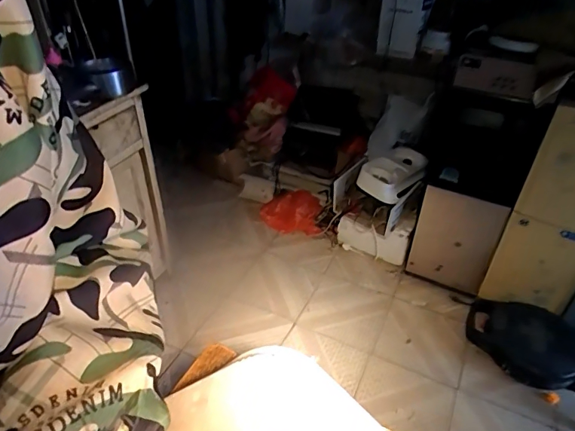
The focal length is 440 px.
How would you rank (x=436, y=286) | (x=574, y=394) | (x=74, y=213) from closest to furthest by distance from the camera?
(x=74, y=213)
(x=574, y=394)
(x=436, y=286)

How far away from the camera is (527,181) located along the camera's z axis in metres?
1.233

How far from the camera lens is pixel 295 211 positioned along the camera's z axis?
6.062 feet

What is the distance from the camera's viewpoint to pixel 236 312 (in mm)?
1606

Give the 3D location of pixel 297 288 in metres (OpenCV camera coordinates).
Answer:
(0.038, 0.272, 1.633)

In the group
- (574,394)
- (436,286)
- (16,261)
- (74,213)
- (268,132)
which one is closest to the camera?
(16,261)

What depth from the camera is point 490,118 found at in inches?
45.20

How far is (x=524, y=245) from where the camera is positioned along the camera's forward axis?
54.47 inches

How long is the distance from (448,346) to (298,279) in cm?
57.8

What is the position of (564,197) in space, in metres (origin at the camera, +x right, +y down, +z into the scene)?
(0.781, -0.052, 1.217)

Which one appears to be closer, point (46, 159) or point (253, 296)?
point (46, 159)

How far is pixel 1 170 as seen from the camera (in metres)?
0.236

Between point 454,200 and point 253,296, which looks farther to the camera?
point 253,296

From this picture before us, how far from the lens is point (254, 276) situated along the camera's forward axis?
1701 mm

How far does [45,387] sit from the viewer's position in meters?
0.279

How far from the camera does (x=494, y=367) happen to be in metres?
1.411

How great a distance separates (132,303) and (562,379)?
1.424 meters

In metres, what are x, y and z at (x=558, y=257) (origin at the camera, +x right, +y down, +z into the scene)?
(0.856, 0.132, 1.364)

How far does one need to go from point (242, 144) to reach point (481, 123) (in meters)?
1.082

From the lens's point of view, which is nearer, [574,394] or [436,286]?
[574,394]

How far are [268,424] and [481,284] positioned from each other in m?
1.358

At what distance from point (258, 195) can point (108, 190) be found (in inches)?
63.01

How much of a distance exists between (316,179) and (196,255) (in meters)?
0.621
